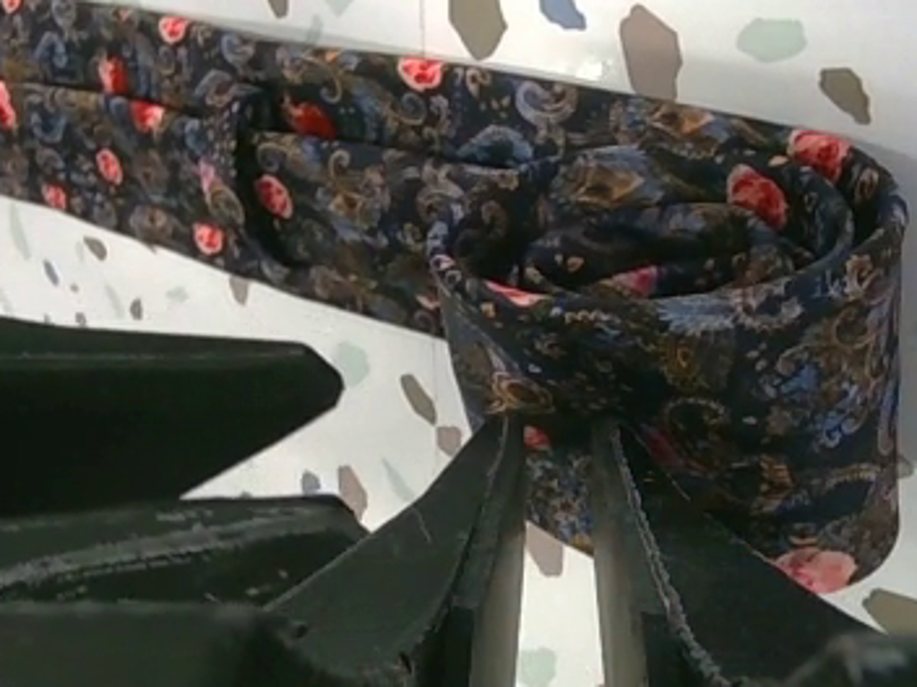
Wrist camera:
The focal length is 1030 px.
How far is the paisley necktie near column 676, row 269 beyond where the jaws currently end, along the gripper axis? Use millimeters. Answer in JSON.
Answer:
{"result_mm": 25}
Looking at the image, is the paisley necktie near column 676, row 269 situated on the gripper's left or right? Answer in JSON.
Answer:
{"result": "right"}
